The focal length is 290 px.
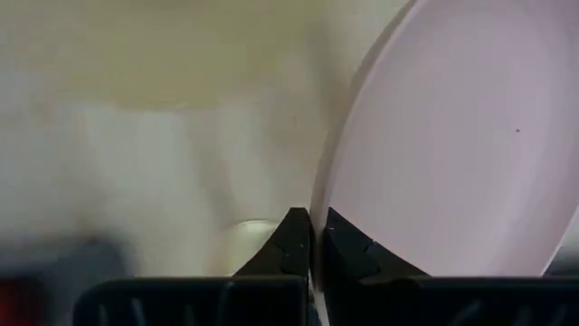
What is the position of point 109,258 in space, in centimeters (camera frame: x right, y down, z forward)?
(-19.1, 10.1, 31.4)

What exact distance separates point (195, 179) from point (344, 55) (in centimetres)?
18.9

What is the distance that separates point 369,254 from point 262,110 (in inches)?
9.16

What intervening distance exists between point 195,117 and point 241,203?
0.319ft

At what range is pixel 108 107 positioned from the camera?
0.285m

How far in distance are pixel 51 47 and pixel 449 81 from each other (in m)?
0.336

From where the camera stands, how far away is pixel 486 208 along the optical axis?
0.167 m

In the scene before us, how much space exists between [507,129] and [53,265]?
0.419 m

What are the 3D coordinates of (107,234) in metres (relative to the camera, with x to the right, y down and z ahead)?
(-0.191, 0.074, 0.312)

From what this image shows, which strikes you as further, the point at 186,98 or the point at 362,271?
the point at 186,98

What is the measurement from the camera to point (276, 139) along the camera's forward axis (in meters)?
0.291

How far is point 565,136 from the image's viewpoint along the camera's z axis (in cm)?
16.0

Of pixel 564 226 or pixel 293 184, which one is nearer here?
pixel 564 226

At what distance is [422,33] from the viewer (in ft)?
0.352

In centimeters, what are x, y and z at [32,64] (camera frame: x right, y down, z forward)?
(-24.3, -9.5, 27.8)

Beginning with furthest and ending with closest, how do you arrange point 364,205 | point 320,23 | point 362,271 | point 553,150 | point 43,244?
point 43,244
point 320,23
point 553,150
point 364,205
point 362,271

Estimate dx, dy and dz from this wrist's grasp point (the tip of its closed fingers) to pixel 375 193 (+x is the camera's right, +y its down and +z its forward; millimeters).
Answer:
(29, -6, 19)

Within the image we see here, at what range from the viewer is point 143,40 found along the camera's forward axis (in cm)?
27.2

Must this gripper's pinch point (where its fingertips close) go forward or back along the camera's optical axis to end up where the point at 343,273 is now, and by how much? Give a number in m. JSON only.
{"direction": "back", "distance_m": 0.037}

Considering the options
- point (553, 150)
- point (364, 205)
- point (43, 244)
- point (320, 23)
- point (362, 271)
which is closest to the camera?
point (362, 271)

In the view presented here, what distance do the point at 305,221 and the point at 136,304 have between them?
5.9 cm

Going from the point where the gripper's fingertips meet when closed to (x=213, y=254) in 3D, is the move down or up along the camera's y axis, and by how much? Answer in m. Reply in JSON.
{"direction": "down", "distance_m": 0.078}

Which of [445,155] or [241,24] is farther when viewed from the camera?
[241,24]

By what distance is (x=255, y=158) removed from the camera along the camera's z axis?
0.295 meters

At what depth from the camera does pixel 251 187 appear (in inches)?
11.84

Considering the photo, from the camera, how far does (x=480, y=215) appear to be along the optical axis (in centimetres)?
16.6

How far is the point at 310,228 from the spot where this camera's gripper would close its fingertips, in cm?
2.3
